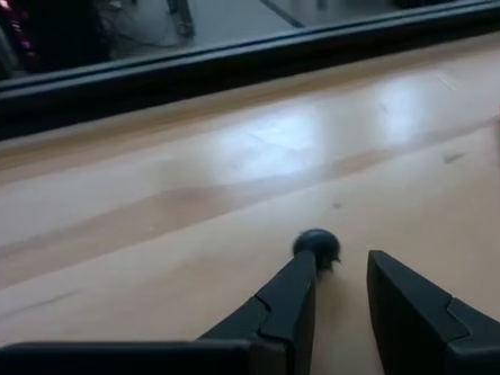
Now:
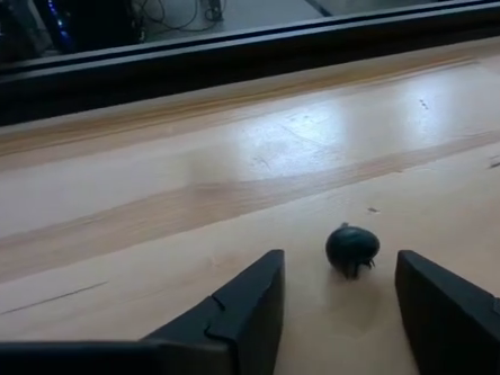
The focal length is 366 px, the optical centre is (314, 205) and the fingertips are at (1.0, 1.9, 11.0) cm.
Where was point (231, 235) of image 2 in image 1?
[207, 236]
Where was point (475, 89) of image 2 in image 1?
[433, 92]
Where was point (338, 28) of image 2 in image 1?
[305, 40]
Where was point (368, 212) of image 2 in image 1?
[335, 208]
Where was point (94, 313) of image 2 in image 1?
[84, 314]
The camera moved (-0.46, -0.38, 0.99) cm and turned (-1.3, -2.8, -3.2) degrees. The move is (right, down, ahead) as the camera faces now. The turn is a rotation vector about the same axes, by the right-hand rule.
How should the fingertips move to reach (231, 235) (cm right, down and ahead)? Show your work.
Same point in image 1: (207, 236)
Lens distortion: small
Without the rotation = (207, 236) rotated by (1.3, 2.8, 3.2) degrees = (225, 222)
Parallax in y = 222 − 235 = -13 px
Pixels from centre = 222 − 205 = 17 px
Depth = (focal length × move down − pixels from centre × move ahead) ÷ parallax = (366 × (-0.38) − 17 × 0.99) ÷ (-13) = (-139.08 − 16.83) ÷ (-13) = -155.91 ÷ (-13) = 12.0 cm
Right of the camera = (x − centre x) × depth ÷ focal length = (231 − 314) × 12.0 ÷ 366 = -2.7 cm
Down from the camera = (y − centre y) × depth ÷ focal length = (235 − 205) × 12.0 ÷ 366 = 1.0 cm
From the fingertips = (right, down, depth) − fingertips = (-2.7, 1.0, 12.0) − (1.0, 1.9, 11.0) = (-3.7, -0.9, 1.0) cm
Is that point where the fingertips would close? maybe
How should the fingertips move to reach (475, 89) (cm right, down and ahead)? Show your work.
Same point in image 1: (433, 92)
Lens distortion: small, but there's too little parallax to triangulate reliably
Depth by eye ≈ 19.7 cm
Right of the camera = (x − centre x) × depth ÷ focal length = (475 − 314) × 19.7 ÷ 366 = 8.7 cm
Down from the camera = (y − centre y) × depth ÷ focal length = (89 − 205) × 19.7 ÷ 366 = -6.2 cm
From the fingertips = (right, down, depth) − fingertips = (8.7, -6.2, 19.7) − (1.0, 1.9, 11.0) = (7.7, -8.1, 8.7) cm
Is that point where the fingertips would close? no
